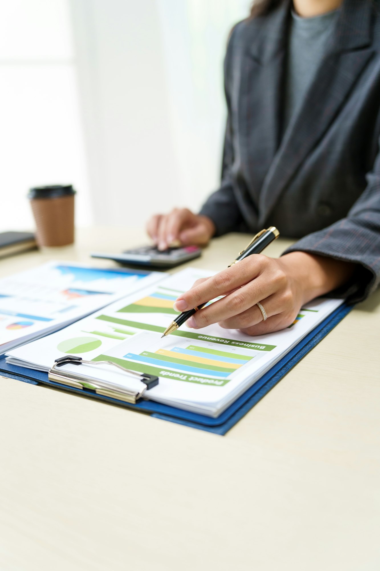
### Find the depth of the document at x=173, y=355. Use inches. Answer in a sentence.
Its depth is about 26.4 inches.

### Say the depth of the metal clip at x=97, y=382. Use inches. Tell me briefly.
Maybe 24.9 inches.

### the depth at the point at x=330, y=236? Use inches. Answer in a sentence.
It's roughly 32.3 inches from the lens.

### How far does the document at x=173, y=355 sit from the calculator at x=154, y=255? Use inches. Tell me briefly.
About 11.6 inches.

### Tell me how far into the scene the point at x=256, y=476 sits, measured from the camera. Use inches. Answer in a sentence.
It's about 21.7 inches away.

